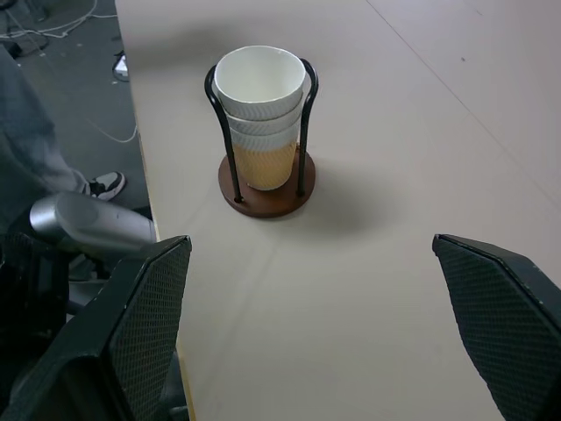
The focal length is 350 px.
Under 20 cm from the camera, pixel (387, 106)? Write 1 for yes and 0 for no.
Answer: 0
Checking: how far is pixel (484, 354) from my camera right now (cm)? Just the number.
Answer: 8.0
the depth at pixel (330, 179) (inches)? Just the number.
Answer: 14.6
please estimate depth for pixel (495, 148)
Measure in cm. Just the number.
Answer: 39.4
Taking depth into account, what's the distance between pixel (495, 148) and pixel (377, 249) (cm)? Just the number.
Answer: 20.0
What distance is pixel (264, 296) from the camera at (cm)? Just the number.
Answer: 30.8
